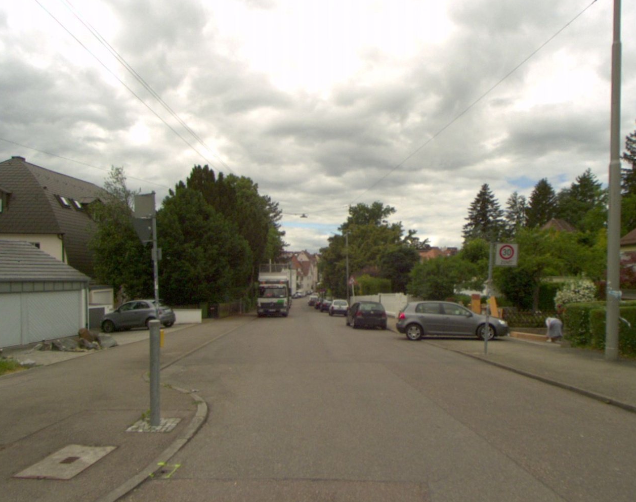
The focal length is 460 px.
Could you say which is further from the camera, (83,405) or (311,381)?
(311,381)

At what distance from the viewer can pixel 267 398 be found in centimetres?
732

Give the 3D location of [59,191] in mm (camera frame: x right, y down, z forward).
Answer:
(-17055, -3820, 32002)

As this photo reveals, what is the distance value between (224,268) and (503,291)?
17.4 meters

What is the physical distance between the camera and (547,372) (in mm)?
9576

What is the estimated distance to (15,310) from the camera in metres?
18.3

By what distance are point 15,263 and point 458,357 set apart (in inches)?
730

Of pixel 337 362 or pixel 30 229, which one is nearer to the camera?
pixel 337 362

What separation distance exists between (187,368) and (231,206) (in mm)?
30182

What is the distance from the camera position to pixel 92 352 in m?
12.5

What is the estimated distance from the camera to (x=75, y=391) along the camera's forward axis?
7904 millimetres

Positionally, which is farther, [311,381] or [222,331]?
[222,331]

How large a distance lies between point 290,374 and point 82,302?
52.2ft

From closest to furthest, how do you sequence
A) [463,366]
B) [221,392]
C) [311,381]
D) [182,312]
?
[221,392] → [311,381] → [463,366] → [182,312]

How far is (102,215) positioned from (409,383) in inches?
1011

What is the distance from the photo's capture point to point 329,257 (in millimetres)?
62945

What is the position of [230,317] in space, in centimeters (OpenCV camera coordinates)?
(-613, 481, 3266)

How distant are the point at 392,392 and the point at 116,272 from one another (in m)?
25.1

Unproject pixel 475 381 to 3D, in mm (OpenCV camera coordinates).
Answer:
(3153, 2618, 8835)

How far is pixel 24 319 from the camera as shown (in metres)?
18.6

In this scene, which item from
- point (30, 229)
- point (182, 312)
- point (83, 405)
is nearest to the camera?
point (83, 405)

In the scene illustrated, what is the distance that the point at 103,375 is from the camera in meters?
9.41

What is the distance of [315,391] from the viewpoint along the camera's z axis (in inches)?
308
